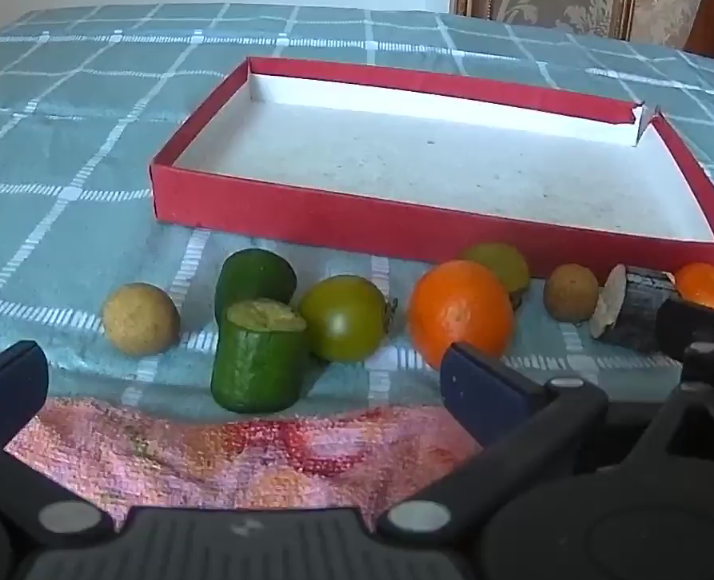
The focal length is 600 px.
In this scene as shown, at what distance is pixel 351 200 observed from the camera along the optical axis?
0.890ft

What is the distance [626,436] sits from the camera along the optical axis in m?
0.095

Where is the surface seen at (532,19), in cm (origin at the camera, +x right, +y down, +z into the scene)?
(33.1, -46.2, 95.3)

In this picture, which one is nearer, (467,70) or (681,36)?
(467,70)

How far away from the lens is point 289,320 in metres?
0.215

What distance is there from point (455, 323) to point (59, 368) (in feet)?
0.508

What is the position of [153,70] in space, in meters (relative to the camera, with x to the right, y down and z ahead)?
(-0.179, -0.195, 0.483)

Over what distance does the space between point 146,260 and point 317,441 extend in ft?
0.459

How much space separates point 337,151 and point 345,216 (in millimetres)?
112

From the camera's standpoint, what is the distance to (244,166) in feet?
1.156

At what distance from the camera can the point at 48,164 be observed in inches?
13.46

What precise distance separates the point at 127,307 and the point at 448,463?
0.131 metres

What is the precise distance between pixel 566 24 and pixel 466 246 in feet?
2.945

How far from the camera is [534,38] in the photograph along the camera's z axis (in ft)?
2.171

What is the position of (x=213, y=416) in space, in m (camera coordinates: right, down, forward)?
(-0.050, 0.047, 0.208)

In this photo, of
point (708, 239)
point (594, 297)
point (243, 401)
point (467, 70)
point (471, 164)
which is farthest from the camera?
point (467, 70)

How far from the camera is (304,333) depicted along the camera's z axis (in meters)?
0.211

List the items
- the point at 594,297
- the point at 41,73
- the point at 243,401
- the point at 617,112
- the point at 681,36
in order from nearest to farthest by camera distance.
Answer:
1. the point at 243,401
2. the point at 594,297
3. the point at 617,112
4. the point at 41,73
5. the point at 681,36

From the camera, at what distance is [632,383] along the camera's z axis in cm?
23.9

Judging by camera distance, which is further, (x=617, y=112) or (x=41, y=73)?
(x=41, y=73)

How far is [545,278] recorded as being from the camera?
0.934 ft
